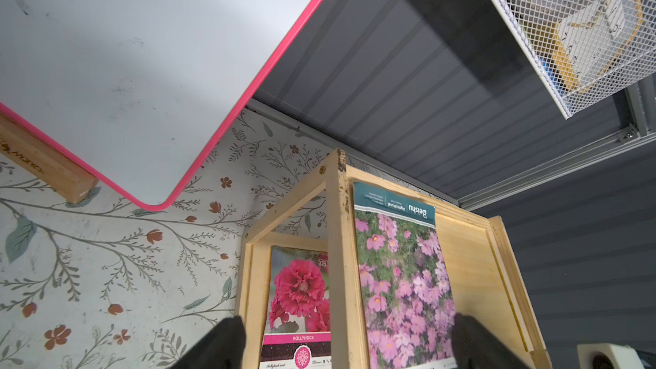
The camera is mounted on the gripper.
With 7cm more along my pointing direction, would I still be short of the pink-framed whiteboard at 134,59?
yes
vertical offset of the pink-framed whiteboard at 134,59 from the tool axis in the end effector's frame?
8.6cm up
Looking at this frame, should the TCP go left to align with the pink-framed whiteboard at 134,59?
yes
